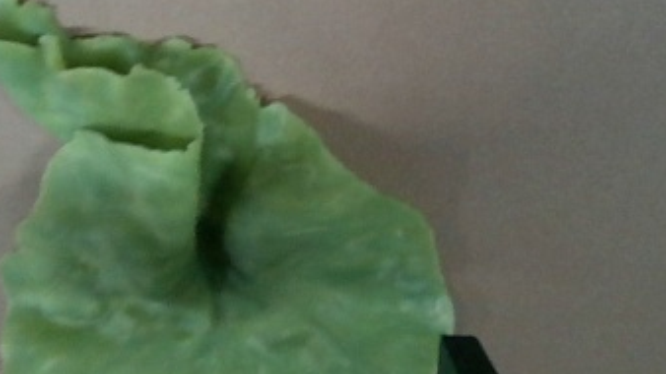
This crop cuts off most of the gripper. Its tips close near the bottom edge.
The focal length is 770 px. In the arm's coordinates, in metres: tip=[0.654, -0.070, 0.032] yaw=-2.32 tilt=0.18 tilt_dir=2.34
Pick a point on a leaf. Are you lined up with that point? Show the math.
Leaf: at (217, 282)
Spot straight below the gripper: (221, 305)
Offset right in the picture ~ -0.001 m
Offset up in the picture ~ 0.006 m
Picture right, in the arm's axes = (cos(yaw), sin(yaw)) = (cos(-2.32), sin(-2.32)) = (-0.681, -0.732)
Picture up, in the arm's axes = (-sin(yaw), cos(yaw)) = (0.732, -0.681)
Move = offset right * picture right + offset up * picture up = -0.001 * (-0.681, -0.732) + 0.006 * (0.732, -0.681) = (0.005, -0.003) m
Target = tip + move = (0.654, -0.070) + (0.005, -0.003) = (0.659, -0.073) m
Length of the move = sqrt(0.005**2 + (-0.003)**2) = 0.006 m
Lined up (within 0.02 m)? 0.006 < 0.02, so yes
